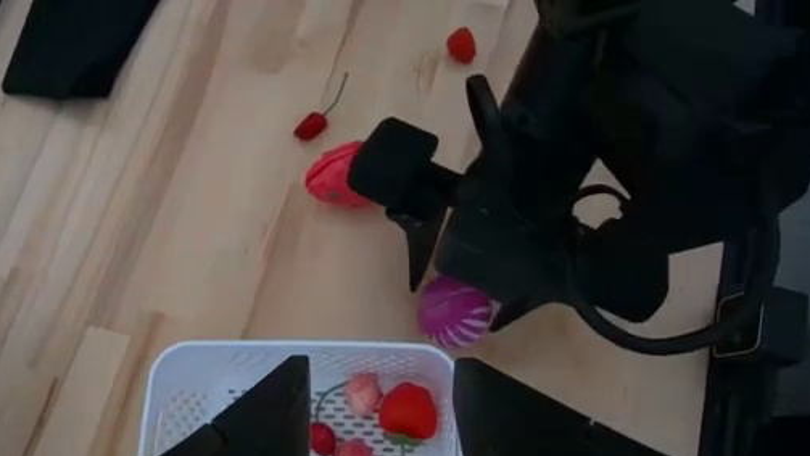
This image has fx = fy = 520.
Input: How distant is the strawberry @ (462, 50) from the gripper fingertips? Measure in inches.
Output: Around 16.6 in, I'd say.
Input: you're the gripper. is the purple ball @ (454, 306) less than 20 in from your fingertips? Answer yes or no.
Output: yes
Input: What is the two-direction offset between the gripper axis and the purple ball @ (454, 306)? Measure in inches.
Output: Move 2.7 in right and 2.7 in down.
